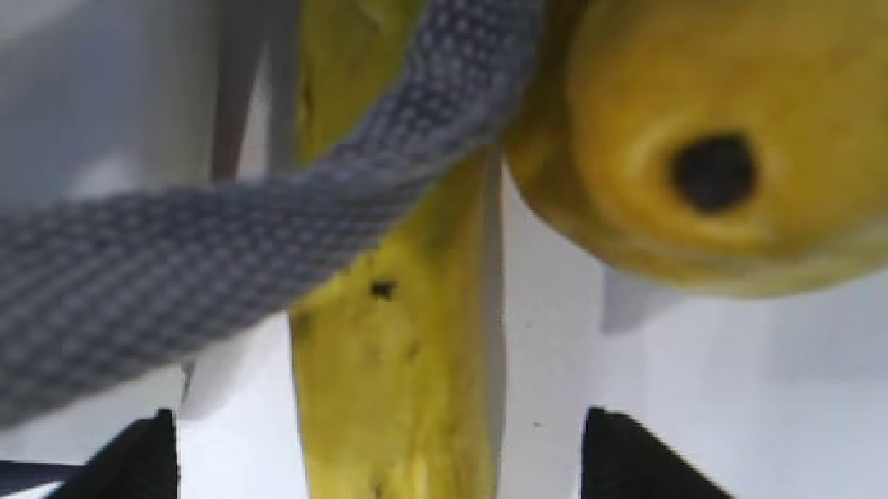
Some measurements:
Which way in the image would the pear @ column 723, row 132 need to slide to cover the banana @ column 402, row 460, right or left?
1: right
2: left

2

A vertical partition drawn in the image halfway between the pear @ column 723, row 132 and the banana @ column 402, row 460 splits the picture in two. Which part holds the banana @ column 402, row 460: right or left?
1: left
2: right

1

Compared with the pear @ column 723, row 132, does the banana @ column 402, row 460 need the focus ring turned more toward infinity?
1: yes
2: no

1

